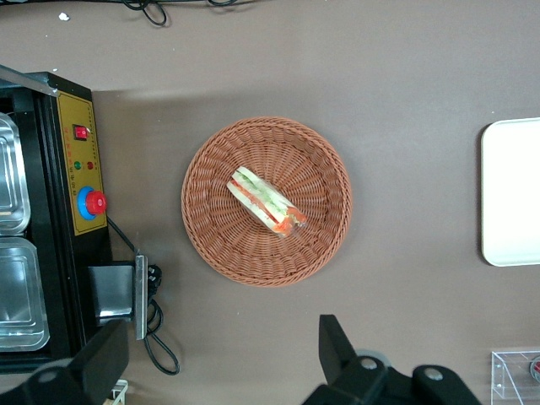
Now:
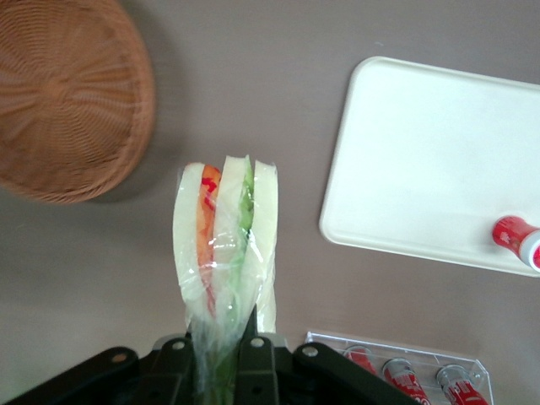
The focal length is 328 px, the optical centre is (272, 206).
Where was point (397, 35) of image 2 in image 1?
[507, 104]
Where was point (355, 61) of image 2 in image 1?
[479, 129]
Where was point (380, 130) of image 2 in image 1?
[512, 171]
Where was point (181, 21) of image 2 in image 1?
[350, 132]
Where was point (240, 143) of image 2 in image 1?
[406, 205]
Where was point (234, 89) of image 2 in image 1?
[395, 168]
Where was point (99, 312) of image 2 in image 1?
[308, 373]
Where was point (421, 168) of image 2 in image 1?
out of view
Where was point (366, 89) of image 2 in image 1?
[494, 145]
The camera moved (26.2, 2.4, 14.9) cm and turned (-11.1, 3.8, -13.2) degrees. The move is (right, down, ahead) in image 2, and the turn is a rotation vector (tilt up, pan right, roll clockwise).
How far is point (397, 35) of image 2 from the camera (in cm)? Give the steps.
Match in image 1: (507, 104)
Lens distortion: small
With the camera's turn undone = (507, 104) rotated by (11.1, -3.8, 13.2) degrees = (514, 94)
Disparity in x = 514 − 397 = 117 px
Pixels from centre = 514 − 272 = 242 px
Depth = (focal length × move right − pixels from centre × move ahead) / disparity = (328 × 26.2 − 242 × 14.9) / 117 = (8593.6 − 3605.8) / 117 = 4987.8 / 117 = 42.6 cm
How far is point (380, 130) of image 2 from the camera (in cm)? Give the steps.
Match in image 1: (512, 171)
Lens distortion: small
With the camera's turn undone = (512, 171) rotated by (11.1, -3.8, 13.2) degrees = (494, 161)
Disparity in x = 494 − 380 = 114 px
Pixels from centre = 494 − 272 = 222 px
Depth = (focal length × move right − pixels from centre × move ahead) / disparity = (328 × 26.2 − 222 × 14.9) / 114 = (8593.6 − 3307.8) / 114 = 5285.8 / 114 = 46.4 cm
